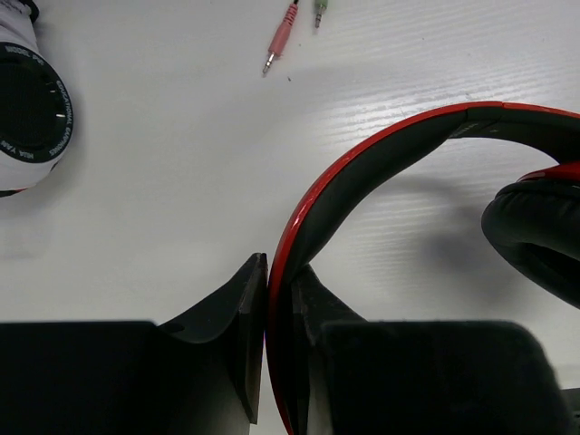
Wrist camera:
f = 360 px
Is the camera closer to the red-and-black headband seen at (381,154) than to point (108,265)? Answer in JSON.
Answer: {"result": true}
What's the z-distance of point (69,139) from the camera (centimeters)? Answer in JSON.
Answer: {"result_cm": 23.3}
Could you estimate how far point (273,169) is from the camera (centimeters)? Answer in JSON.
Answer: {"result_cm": 24.2}
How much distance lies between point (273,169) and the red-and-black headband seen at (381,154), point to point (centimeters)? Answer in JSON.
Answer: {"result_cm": 12.4}
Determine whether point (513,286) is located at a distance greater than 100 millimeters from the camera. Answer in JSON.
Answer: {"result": true}
